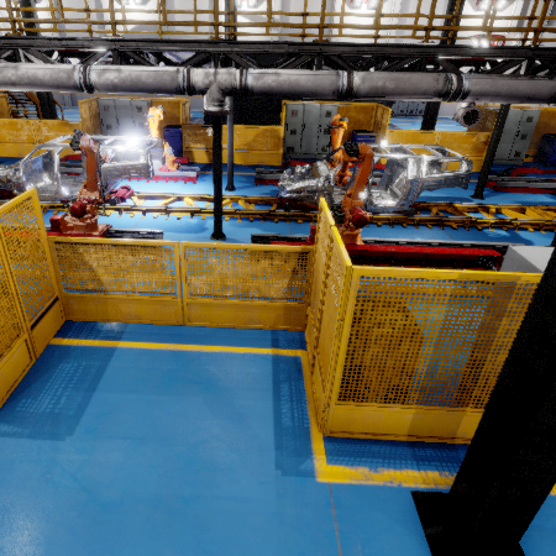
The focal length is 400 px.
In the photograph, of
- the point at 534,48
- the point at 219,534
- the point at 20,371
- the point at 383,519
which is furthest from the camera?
the point at 534,48

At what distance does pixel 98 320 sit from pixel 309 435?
3.85 m

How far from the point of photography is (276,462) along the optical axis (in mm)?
4440

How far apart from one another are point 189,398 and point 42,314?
2590 millimetres

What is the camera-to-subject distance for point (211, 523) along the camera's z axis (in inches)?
150

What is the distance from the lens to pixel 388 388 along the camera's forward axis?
4.96m

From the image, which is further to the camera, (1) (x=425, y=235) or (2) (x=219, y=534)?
(1) (x=425, y=235)

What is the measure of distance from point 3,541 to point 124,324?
3.30 meters

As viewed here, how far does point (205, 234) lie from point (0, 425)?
6.10m

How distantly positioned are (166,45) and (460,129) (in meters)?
23.9

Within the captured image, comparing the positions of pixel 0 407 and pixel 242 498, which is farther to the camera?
pixel 0 407

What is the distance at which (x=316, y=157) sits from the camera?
56.7 ft

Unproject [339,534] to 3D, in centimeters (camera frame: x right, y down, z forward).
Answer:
(55, 240, 387)

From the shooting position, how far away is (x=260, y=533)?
12.4ft

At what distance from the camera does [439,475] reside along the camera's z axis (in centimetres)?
452

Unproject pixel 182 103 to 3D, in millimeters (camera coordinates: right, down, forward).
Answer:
(-3785, -6836, 14895)

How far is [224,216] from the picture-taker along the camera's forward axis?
10.7 meters

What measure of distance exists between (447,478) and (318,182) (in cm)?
729

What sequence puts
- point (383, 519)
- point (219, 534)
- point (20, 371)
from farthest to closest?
1. point (20, 371)
2. point (383, 519)
3. point (219, 534)

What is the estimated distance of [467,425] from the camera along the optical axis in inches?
189

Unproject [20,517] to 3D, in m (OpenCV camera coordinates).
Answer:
(-2.48, 2.29, 3.65)

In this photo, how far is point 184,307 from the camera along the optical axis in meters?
6.23

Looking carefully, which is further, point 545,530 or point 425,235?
point 425,235
